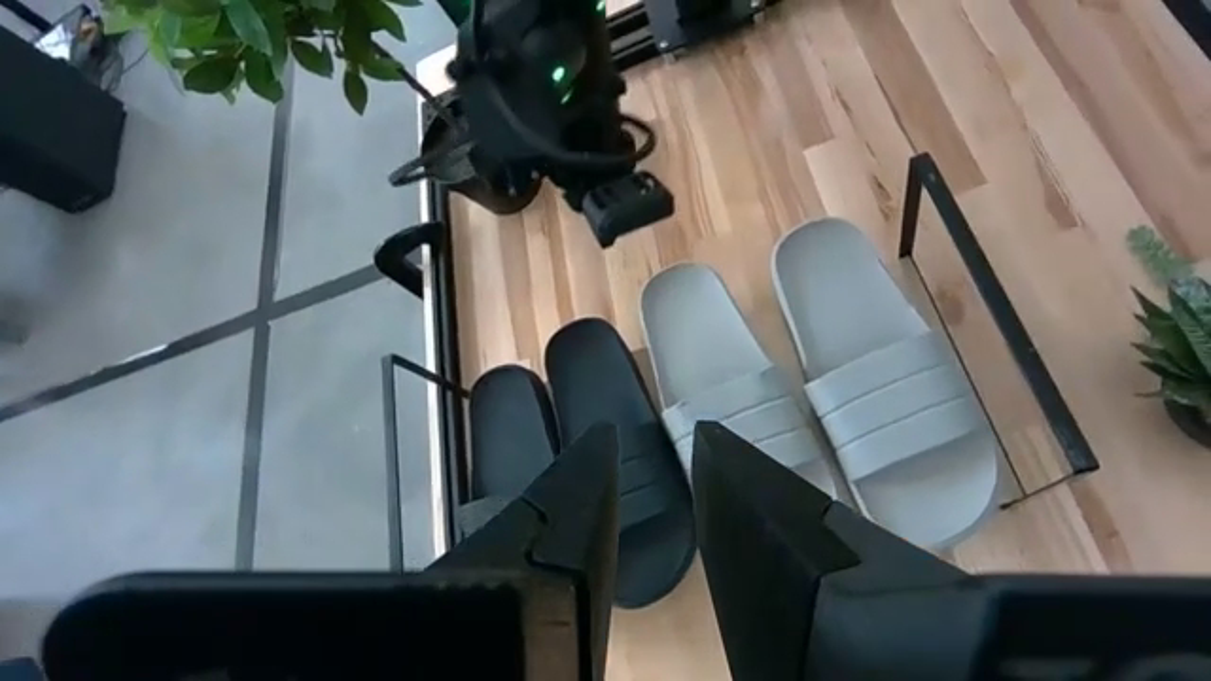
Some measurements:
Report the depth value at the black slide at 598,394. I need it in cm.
Maybe 52.4cm.
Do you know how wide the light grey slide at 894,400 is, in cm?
Somewhere near 9.5cm.
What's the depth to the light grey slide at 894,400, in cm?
Its depth is about 40.3cm.
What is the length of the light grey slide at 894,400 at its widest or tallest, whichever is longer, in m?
It's about 0.257m long.
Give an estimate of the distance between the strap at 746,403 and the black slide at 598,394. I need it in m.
About 0.134m, straight-line.
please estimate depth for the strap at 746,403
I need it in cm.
Maybe 44.5cm.
